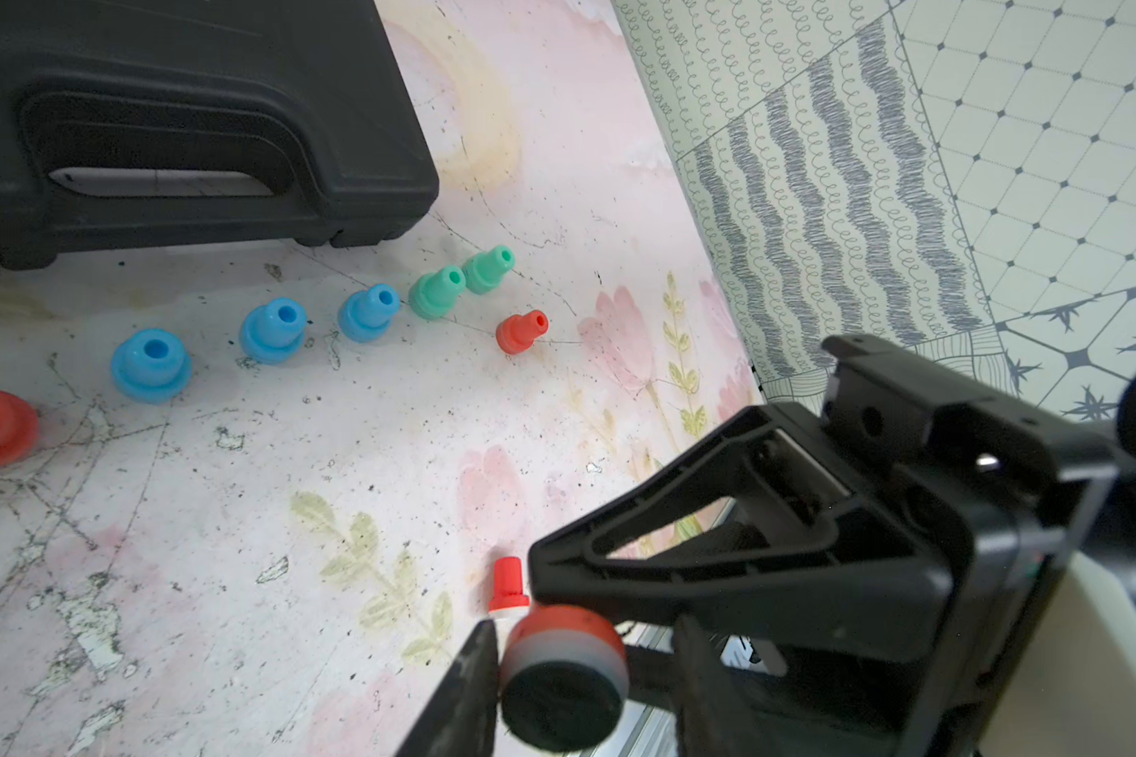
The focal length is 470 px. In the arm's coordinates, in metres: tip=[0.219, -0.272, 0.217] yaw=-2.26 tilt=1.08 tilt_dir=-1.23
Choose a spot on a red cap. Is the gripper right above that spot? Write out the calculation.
Red cap: pixel (506, 596)
Where the gripper would land: (587, 646)
Gap right in the picture ~ 0.106 m, after correcting for the viewing angle (in raw pixels, the point is left of the landing spot)
Gap up in the picture ~ 0.005 m
Picture right, in the arm's axes = (cos(yaw), sin(yaw)) = (cos(-2.26), sin(-2.26)) = (-0.636, -0.772)
Picture up, in the arm's axes = (-sin(yaw), cos(yaw)) = (0.772, -0.636)
Move = gap right * picture right + gap up * picture up = 0.106 * (-0.636, -0.772) + 0.005 * (0.772, -0.636) = (-0.064, -0.085) m
New position = tip + move = (0.219, -0.272) + (-0.064, -0.085) = (0.155, -0.357) m
Length of the move = sqrt((-0.064)**2 + (-0.085)**2) = 0.106 m
Lined up (within 0.02 m)? 0.106 >= 0.02, so no
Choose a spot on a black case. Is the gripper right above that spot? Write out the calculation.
Black case: pixel (220, 75)
Where the gripper would land: (587, 646)
Gap right in the picture ~ -0.093 m
Gap up in the picture ~ 0.199 m
Picture right, in the arm's axes = (cos(yaw), sin(yaw)) = (cos(-2.26), sin(-2.26)) = (-0.636, -0.772)
Picture up, in the arm's axes = (-sin(yaw), cos(yaw)) = (0.772, -0.636)
Move = gap right * picture right + gap up * picture up = -0.093 * (-0.636, -0.772) + 0.199 * (0.772, -0.636) = (0.213, -0.055) m
New position = tip + move = (0.219, -0.272) + (0.213, -0.055) = (0.432, -0.327) m
Length of the move = sqrt(0.213**2 + (-0.055)**2) = 0.220 m
Lined up (within 0.02 m)? 0.220 >= 0.02, so no
